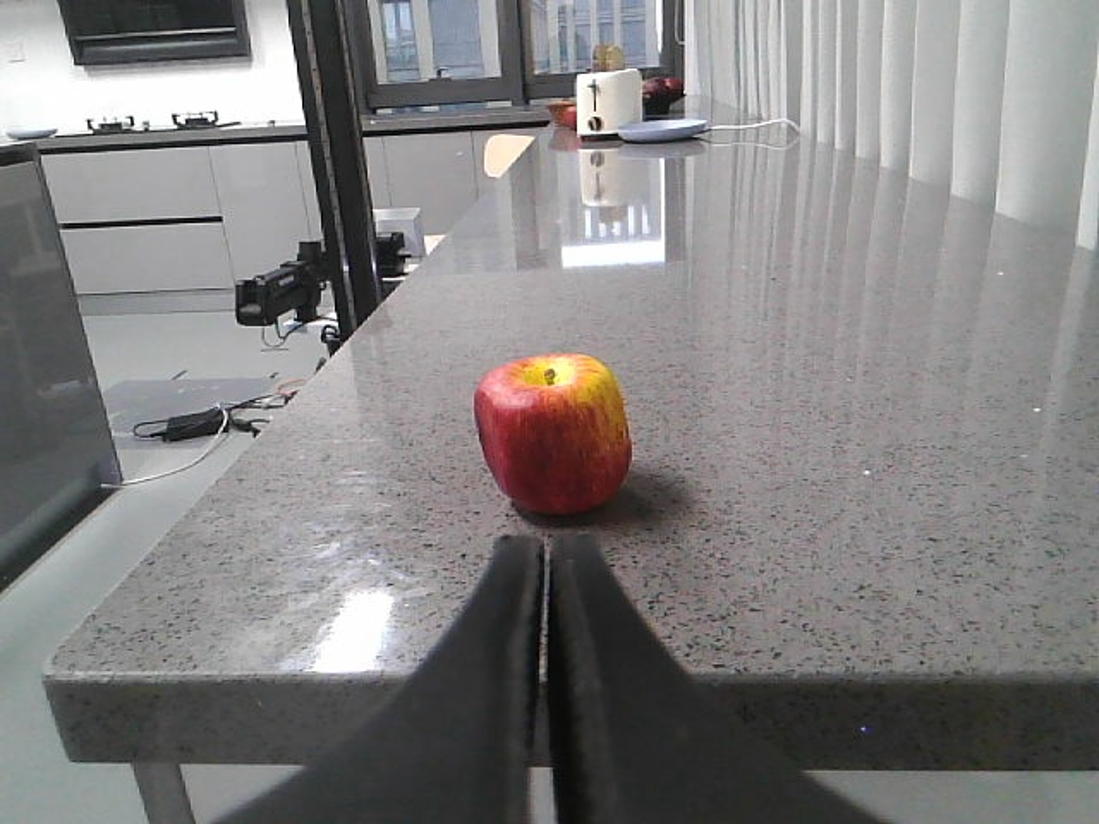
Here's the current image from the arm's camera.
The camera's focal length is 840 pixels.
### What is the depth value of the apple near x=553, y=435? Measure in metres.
Approximately 0.357 m.

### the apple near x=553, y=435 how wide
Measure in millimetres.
roughly 65 mm

